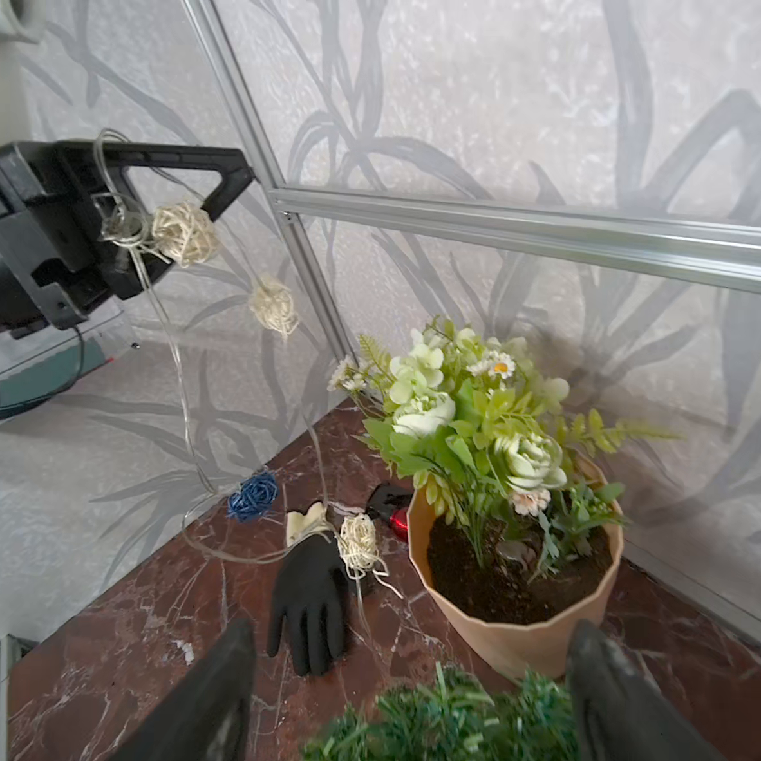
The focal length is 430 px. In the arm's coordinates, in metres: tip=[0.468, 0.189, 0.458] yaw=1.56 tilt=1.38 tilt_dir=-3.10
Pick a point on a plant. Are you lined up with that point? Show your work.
Plant: pixel (445, 728)
Where the gripper would land, going straight down: below the image
Gap right in the image ≈ -0.021 m
Gap up in the image ≈ 0.027 m
Image right, in the arm's axes = (cos(yaw), sin(yaw)) = (cos(1.56), sin(1.56)) = (0.011, 1.000)
Image up, in the arm's axes = (-sin(yaw), cos(yaw)) = (-1.000, 0.011)
Move = gap right × image right + gap up × image up = -0.021 × (0.011, 1.000) + 0.027 × (-1.000, 0.011) = (-0.027, -0.021) m
New position = tip + move = (0.468, 0.189) + (-0.027, -0.021) = (0.441, 0.168) m
Length of the move = √((-0.027)² + (-0.021)²) = 0.034 m
Lined up (within 0.02 m)? 0.034 ≥ 0.02, so no
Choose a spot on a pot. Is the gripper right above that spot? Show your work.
Pot: pixel (514, 648)
Where the gripper would land, going straight down: below the image
Gap right in the image ≈ 0.012 m
Gap up in the image ≈ 0.124 m
Image right, in the arm's axes = (cos(yaw), sin(yaw)) = (cos(1.56), sin(1.56)) = (0.011, 1.000)
Image up, in the arm's axes = (-sin(yaw), cos(yaw)) = (-1.000, 0.011)
Move = gap right × image right + gap up × image up = 0.012 × (0.011, 1.000) + 0.124 × (-1.000, 0.011) = (-0.124, 0.013) m
New position = tip + move = (0.468, 0.189) + (-0.124, 0.013) = (0.344, 0.202) m
Length of the move = √((-0.124)² + 0.013²) = 0.125 m
Lined up (within 0.02 m)? 0.125 ≥ 0.02, so no
